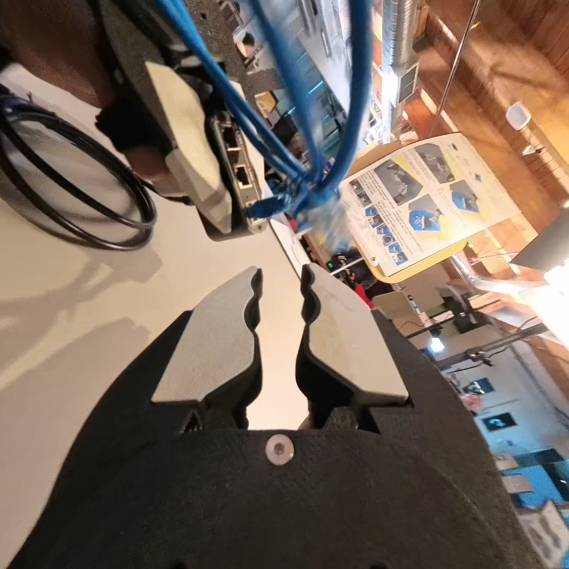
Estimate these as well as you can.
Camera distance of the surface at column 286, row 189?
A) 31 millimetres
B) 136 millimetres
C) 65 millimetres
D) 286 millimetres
B)
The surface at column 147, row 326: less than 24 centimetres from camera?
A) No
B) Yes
B)
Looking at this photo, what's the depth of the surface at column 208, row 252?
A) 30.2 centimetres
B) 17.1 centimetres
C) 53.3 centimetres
A)
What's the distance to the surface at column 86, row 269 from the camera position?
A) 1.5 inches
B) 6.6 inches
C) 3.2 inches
B)
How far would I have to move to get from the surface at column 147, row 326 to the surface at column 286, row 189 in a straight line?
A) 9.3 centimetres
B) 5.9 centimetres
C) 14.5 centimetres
C)
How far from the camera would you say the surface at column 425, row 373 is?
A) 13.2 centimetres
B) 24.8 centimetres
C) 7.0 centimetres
C)
